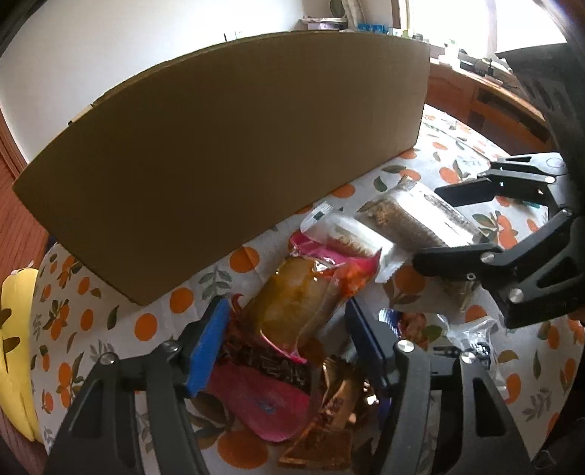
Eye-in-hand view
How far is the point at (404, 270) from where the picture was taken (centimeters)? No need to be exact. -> 13 centimeters
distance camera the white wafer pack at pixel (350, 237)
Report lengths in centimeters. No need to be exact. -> 13 centimeters
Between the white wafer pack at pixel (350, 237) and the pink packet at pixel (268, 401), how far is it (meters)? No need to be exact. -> 0.10 meters
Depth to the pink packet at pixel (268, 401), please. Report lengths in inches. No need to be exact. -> 4 inches
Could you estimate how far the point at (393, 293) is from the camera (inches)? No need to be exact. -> 5 inches
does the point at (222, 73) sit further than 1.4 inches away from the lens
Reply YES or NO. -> YES
